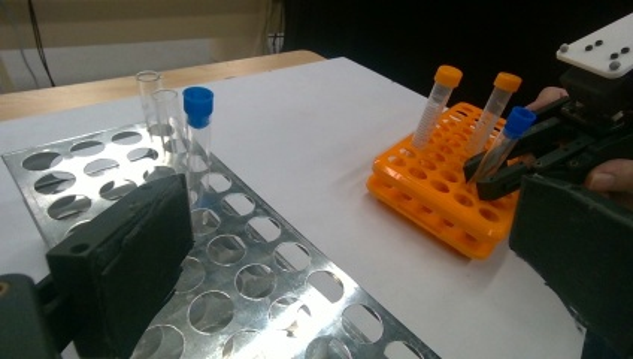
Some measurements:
Input: Suppose you skip the orange cap @ (450, 74) except when it is farther from the camera than the blue cap @ (199, 94). Do you skip the orange cap @ (450, 74)?
1: yes
2: no
Output: 2
Input: Which way, left or right in the camera's view, would the orange cap @ (450, 74) move if kicked on the side turned away from the blue cap @ (199, 94)?
1: left
2: right
Output: 1
Input: If the centre marker had to be moved to sit on the orange rack @ (415, 183), should the marker go right or left?
1: right
2: left
Output: 1
Input: To lose sight of the orange rack @ (415, 183) as quickly as possible by panning, which way should the camera go, right or left?
1: right
2: left
Output: 2
Input: Looking from the camera, should the label 'the blue cap @ (199, 94) is on the right of the orange cap @ (450, 74)' be rejected?
1: no
2: yes
Output: 2
